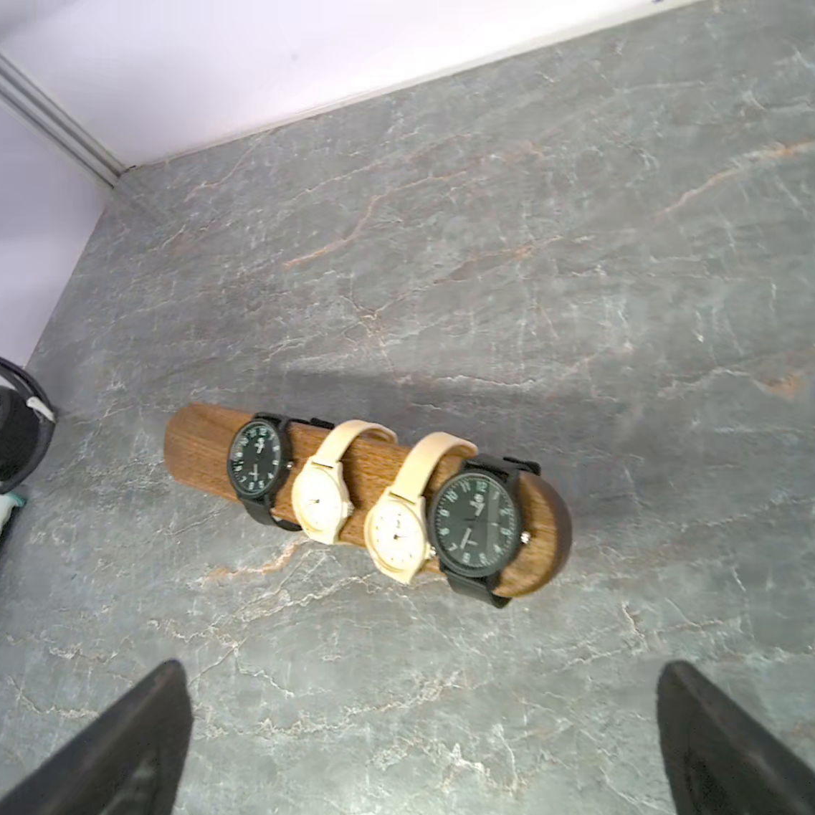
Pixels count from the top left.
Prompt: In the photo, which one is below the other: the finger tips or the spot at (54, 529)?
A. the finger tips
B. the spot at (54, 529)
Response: A.

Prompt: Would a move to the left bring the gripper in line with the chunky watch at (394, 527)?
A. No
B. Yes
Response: B.

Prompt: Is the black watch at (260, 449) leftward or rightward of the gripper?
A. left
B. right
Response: A.

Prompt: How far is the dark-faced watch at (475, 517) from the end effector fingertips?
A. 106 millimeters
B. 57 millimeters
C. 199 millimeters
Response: A.

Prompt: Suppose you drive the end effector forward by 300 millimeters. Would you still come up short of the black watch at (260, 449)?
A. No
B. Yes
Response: A.

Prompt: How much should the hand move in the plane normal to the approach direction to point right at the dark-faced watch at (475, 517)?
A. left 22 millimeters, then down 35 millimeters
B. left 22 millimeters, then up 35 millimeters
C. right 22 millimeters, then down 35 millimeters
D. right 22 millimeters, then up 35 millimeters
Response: C.

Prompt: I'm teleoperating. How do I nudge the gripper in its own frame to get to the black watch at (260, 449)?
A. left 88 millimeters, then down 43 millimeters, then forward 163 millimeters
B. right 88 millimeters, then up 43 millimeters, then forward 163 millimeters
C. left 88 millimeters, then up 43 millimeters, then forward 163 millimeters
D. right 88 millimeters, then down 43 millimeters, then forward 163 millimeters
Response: A.

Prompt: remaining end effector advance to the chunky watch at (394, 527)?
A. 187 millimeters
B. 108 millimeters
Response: B.

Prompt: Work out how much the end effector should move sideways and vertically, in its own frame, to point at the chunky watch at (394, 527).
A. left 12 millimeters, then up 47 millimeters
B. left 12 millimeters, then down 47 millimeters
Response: B.

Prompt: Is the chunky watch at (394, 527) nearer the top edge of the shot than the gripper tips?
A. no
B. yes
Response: B.

